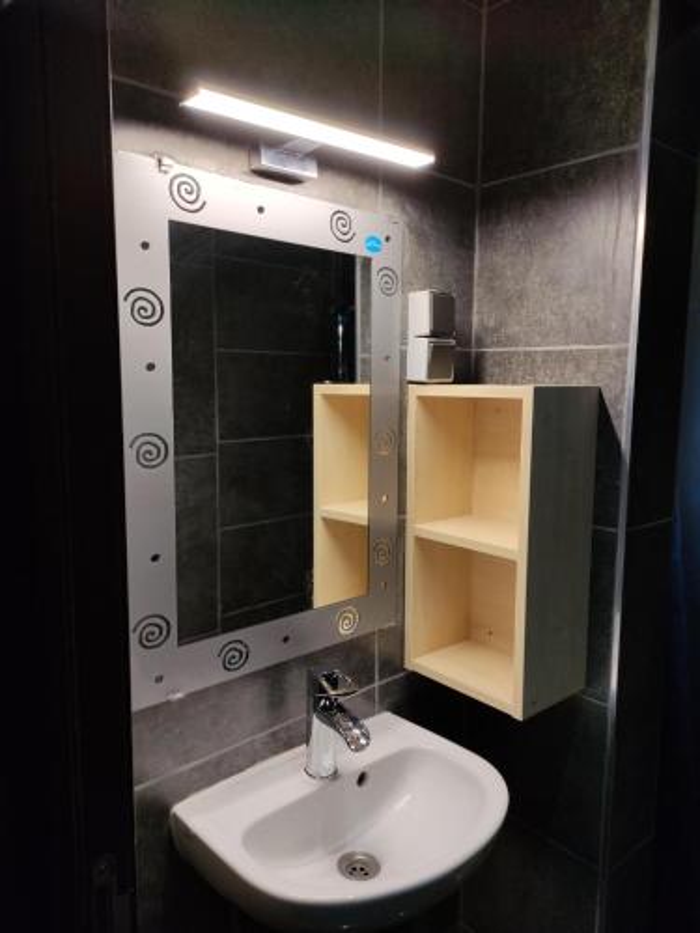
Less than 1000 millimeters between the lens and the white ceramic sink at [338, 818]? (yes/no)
No
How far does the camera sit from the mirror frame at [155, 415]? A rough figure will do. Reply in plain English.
From the lens, the mirror frame at [155, 415] is about 123 centimeters away.
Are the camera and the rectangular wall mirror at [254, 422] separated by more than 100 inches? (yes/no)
No
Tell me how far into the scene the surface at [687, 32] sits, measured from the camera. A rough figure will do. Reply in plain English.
The surface at [687, 32] is at a depth of 140 centimeters.
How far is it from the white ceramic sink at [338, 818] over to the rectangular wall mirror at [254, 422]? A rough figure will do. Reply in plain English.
Measured in 3D, the distance from the white ceramic sink at [338, 818] to the rectangular wall mirror at [254, 422] is 59 centimeters.
